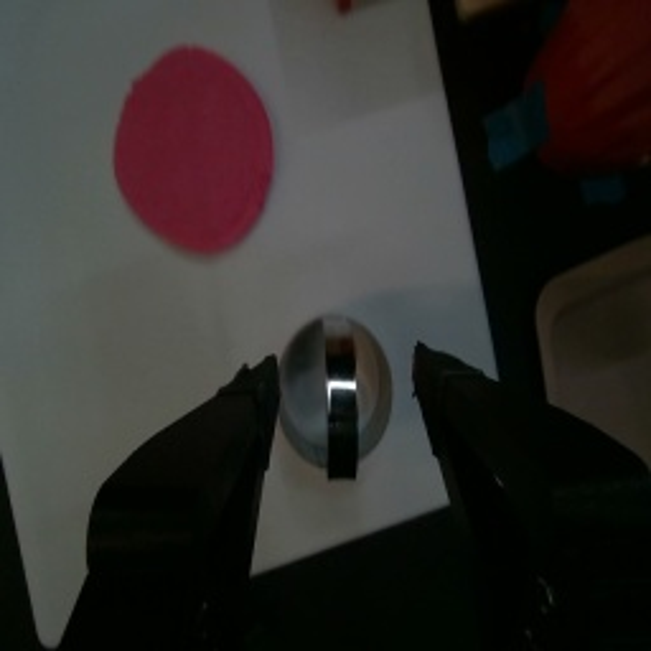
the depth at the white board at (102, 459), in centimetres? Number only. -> 23.0
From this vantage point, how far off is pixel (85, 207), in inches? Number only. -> 9.0
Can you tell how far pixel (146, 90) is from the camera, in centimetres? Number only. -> 22.9
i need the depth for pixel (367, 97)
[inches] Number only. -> 9.2
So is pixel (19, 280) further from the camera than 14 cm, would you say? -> Yes.
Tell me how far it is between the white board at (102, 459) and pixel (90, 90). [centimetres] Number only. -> 16.1
